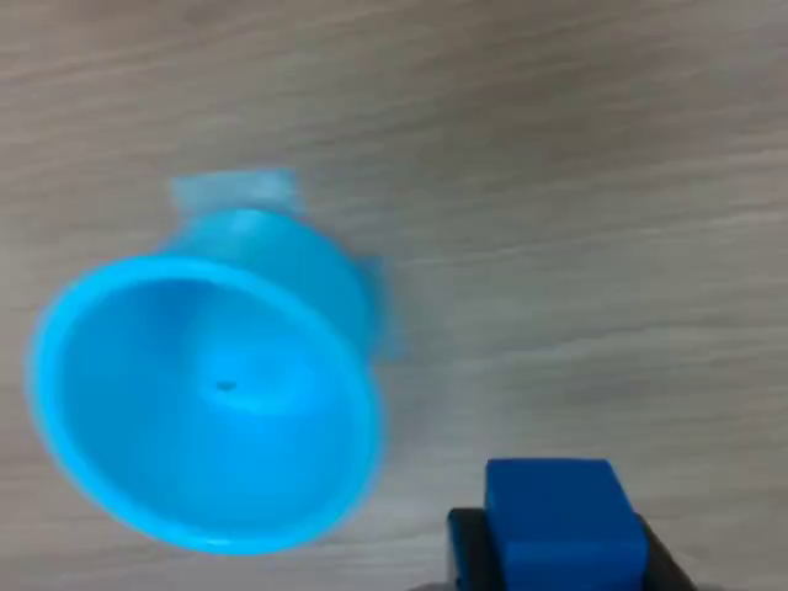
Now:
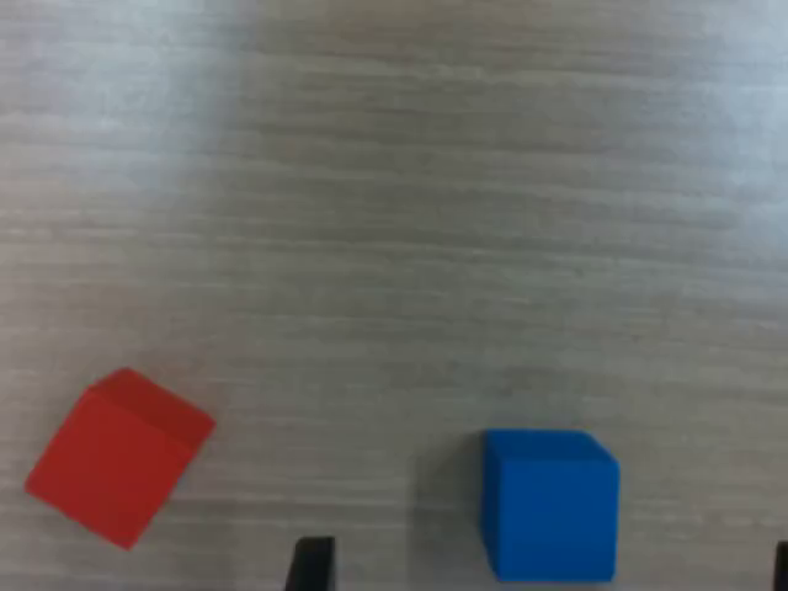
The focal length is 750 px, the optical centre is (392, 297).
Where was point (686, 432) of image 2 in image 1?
out of view
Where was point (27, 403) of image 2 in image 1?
out of view
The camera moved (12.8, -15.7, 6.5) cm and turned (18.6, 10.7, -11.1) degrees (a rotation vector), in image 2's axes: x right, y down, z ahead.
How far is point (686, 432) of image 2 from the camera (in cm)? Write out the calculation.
In image 1: out of view, so can't triangulate
Estimated depth ≈ 18.5 cm
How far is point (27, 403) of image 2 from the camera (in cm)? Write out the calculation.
In image 1: out of view, so can't triangulate
Estimated depth ≈ 17.9 cm
